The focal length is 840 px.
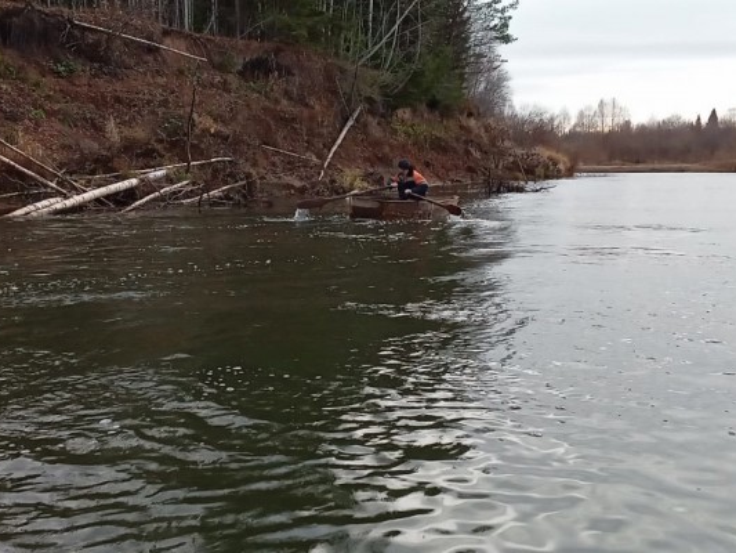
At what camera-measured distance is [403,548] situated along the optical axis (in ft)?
13.6

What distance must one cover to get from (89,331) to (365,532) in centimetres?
522

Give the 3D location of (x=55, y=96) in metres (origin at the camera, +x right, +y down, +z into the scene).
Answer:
(-10.90, -6.29, 29.08)

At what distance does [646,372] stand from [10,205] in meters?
19.0

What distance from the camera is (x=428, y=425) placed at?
5.93 metres

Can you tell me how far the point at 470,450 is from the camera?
215 inches

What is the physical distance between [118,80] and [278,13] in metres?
9.54

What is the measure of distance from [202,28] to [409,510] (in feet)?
132

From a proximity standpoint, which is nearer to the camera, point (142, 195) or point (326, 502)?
point (326, 502)

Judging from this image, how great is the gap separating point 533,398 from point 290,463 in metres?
2.28

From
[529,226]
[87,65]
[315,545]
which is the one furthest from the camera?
[87,65]

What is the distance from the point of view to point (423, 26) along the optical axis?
44.5 metres

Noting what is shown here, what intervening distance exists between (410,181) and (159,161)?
383 inches

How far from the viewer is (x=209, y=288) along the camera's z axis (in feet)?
36.9

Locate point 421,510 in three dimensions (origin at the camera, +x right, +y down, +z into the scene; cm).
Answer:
(29, 127, 456)

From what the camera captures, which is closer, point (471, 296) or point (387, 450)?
point (387, 450)

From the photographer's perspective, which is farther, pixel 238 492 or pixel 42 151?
pixel 42 151

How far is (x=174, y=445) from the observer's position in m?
5.42

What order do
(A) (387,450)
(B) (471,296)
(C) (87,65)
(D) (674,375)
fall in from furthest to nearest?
(C) (87,65) > (B) (471,296) > (D) (674,375) > (A) (387,450)

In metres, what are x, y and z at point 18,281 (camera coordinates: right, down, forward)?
(-4.81, 0.07, 11.46)

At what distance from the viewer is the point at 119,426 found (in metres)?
5.75

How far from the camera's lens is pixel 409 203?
828 inches

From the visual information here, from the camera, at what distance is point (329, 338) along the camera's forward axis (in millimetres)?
8433
